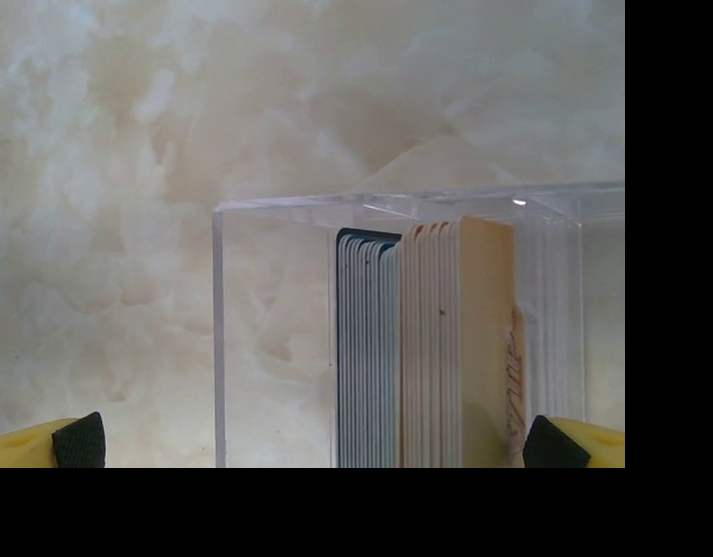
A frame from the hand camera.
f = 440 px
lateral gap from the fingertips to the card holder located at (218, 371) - 0.037 m left
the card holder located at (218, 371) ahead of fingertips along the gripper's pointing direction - 0.076 m
